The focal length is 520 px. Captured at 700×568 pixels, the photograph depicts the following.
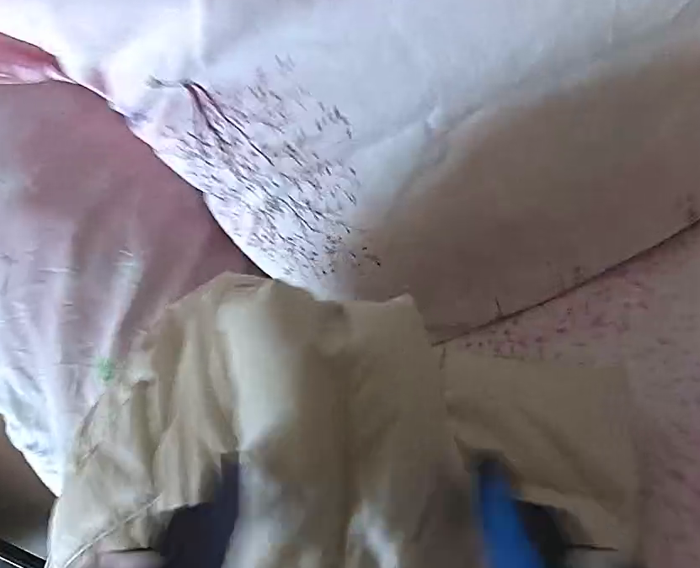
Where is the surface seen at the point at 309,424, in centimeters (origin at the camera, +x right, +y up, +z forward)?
(-0.9, -2.9, 10.6)

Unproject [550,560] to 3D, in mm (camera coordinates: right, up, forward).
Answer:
(34, -45, 73)

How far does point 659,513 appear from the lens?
147mm

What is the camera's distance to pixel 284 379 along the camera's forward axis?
0.110 metres

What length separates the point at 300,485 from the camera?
0.100m

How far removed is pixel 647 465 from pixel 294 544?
14.2 centimetres

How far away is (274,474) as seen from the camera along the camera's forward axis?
0.100 meters

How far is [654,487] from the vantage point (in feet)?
0.510

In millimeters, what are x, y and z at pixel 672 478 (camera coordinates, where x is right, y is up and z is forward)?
(119, -68, 153)

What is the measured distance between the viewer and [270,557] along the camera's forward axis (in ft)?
0.311

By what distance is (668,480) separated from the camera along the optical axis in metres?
0.153

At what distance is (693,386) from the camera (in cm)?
16.9

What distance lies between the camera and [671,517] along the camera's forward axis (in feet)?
0.469
